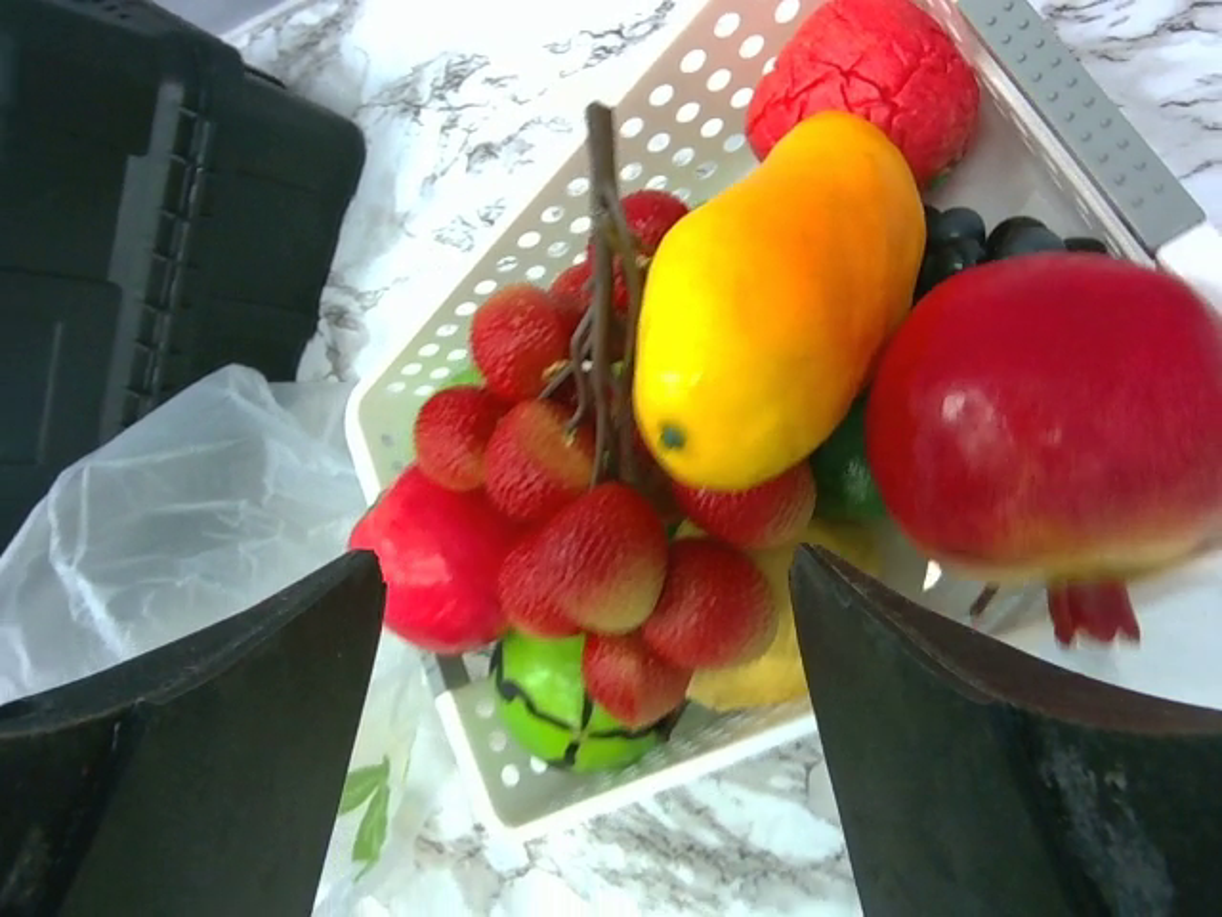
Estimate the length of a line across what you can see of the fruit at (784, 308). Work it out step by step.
Actual size ≈ 5.6 cm
Endpoints: (667, 236), (872, 363)
Size in pixels = √((872 − 667)² + (363 − 236)²) = 241 px
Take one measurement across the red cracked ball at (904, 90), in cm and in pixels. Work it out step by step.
Actual size ≈ 6.1 cm
Endpoints: (775, 70), (978, 102)
Size in pixels = √((978 − 775)² + (102 − 70)²) = 206 px
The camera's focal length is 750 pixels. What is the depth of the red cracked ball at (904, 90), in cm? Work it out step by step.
Distance = focal length × actual size ÷ size in pixels = 750 × 6.1 ÷ 206 = 22.2 cm
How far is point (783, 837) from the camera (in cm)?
30.8
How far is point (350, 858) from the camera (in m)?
0.290
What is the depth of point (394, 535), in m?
0.264
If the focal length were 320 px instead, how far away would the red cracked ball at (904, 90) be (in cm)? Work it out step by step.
Distance = focal length × actual size ÷ size in pixels = 320 × 6.1 ÷ 206 = 9.5 cm
